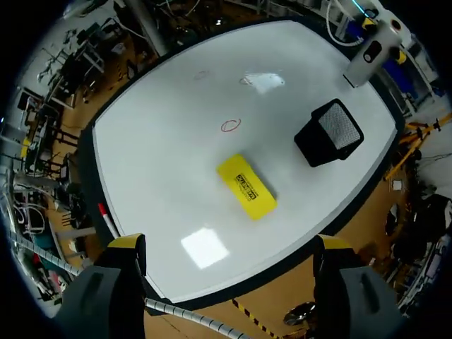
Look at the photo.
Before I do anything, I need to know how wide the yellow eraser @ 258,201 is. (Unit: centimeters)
4.6

